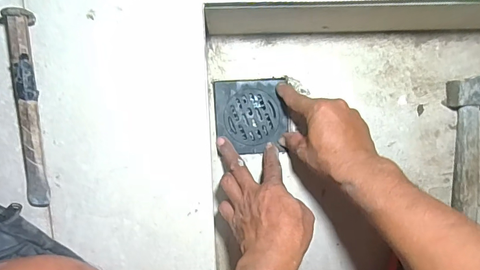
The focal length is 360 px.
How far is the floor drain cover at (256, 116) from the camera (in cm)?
50.6
